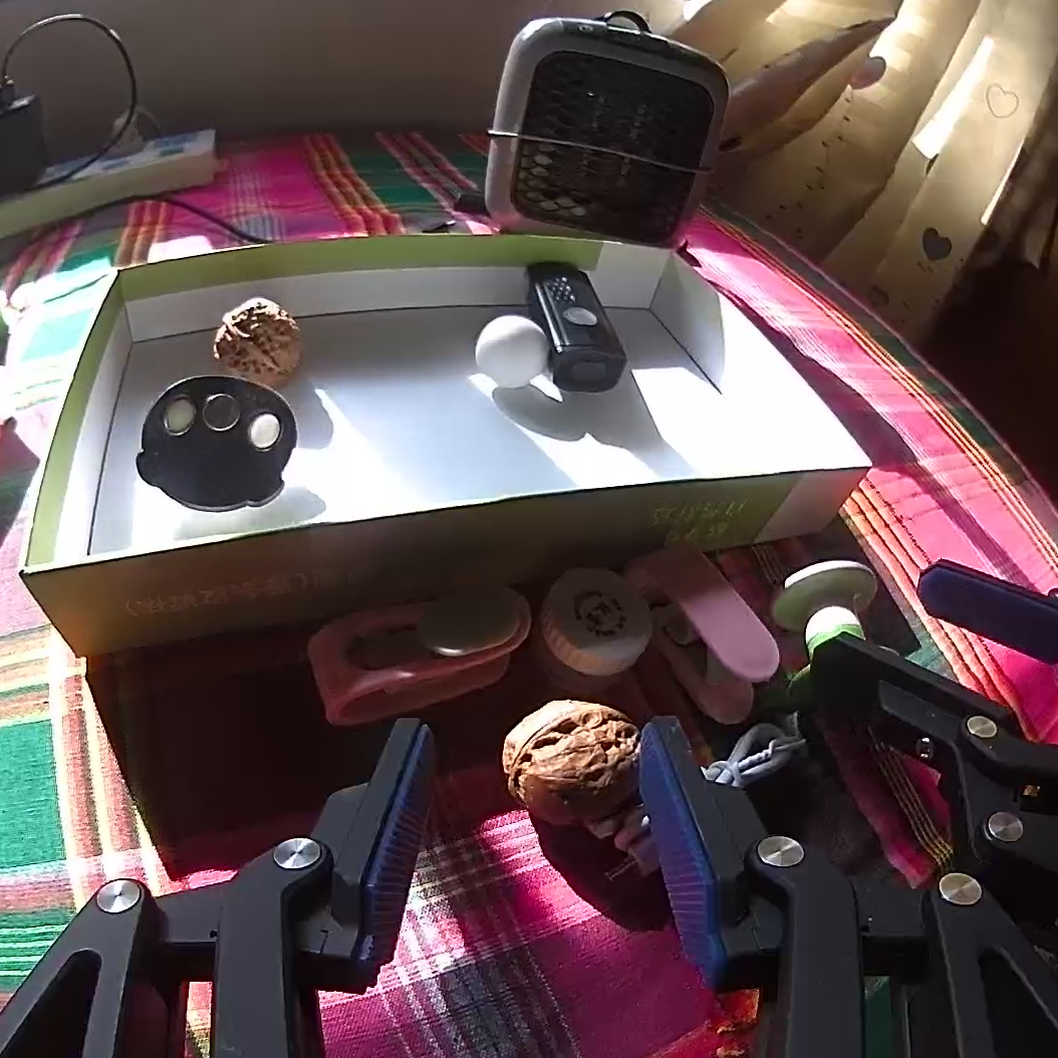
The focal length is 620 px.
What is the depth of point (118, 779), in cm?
11.3
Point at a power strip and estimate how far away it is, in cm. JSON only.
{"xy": [170, 163], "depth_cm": 28.3}
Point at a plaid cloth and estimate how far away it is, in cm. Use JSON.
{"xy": [582, 1001], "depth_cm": 10.8}
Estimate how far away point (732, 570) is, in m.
0.19
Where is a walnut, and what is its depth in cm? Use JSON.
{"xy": [571, 756], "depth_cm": 11.8}
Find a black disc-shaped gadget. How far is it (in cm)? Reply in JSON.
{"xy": [214, 439], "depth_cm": 15.2}
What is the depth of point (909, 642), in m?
0.19
